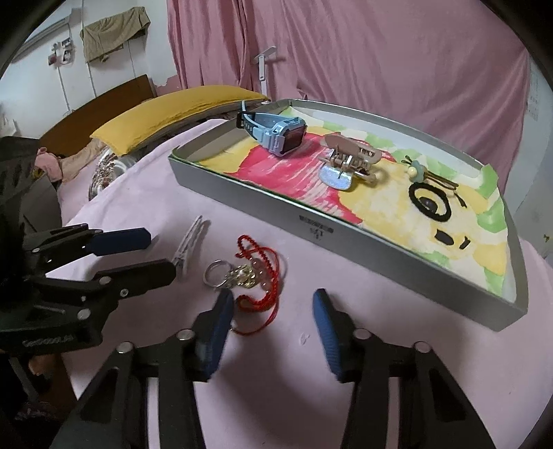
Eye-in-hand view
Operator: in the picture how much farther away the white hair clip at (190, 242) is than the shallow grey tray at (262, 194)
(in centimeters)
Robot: 2.3 centimeters
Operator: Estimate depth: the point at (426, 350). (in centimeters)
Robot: 5.9 centimeters
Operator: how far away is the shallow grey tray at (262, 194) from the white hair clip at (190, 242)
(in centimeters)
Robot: 7.1 centimeters
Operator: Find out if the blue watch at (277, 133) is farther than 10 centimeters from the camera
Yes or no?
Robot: yes
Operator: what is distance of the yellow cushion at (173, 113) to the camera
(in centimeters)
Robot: 49.9 centimeters
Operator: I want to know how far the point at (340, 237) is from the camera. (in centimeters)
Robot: 12.6 centimeters
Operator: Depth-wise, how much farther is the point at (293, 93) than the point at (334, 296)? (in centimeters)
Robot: 94.1 centimeters
